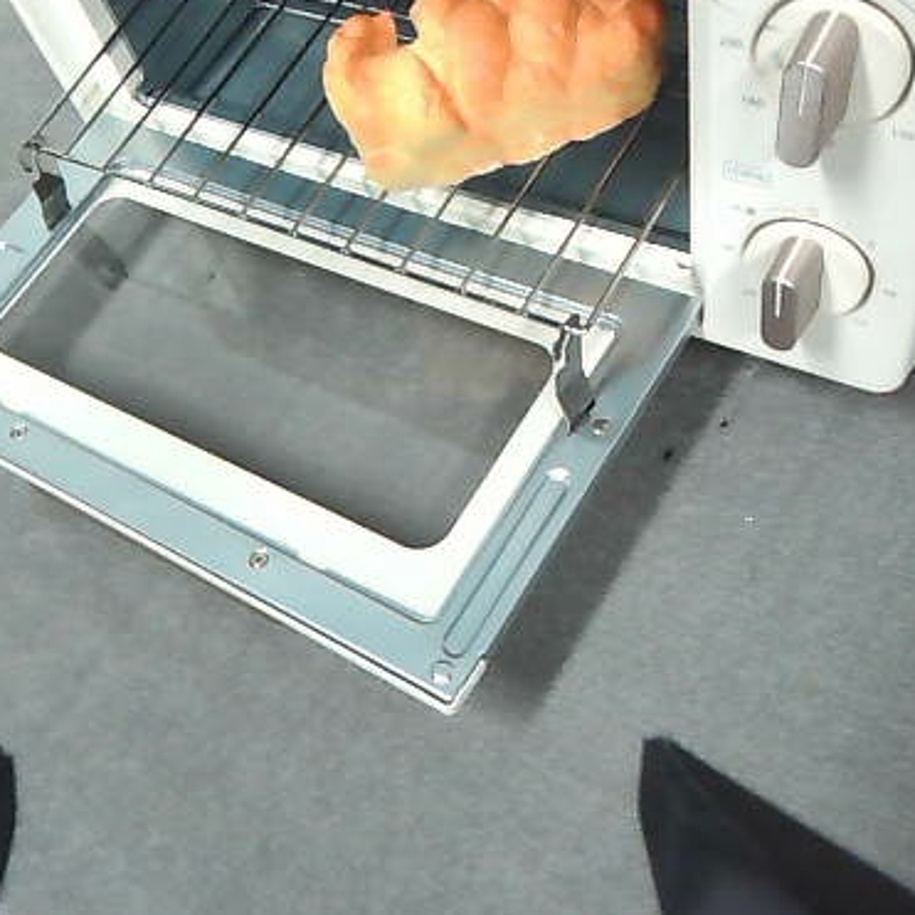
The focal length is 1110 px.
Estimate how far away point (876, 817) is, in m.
0.321
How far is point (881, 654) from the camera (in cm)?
34.2
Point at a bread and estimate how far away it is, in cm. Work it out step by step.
Location: (533, 60)
Edge pixels: (337, 114), (662, 21)
Size in the image = √((662 - 337)² + (114 - 21)²) = 338 px
Physical size ≈ 10.0 cm
Depth = focal length × physical size / size in the image = 1110 × 10.0 / 338 = 32.8 cm
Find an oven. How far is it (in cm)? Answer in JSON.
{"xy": [346, 393], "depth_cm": 44.8}
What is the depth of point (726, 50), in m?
0.279
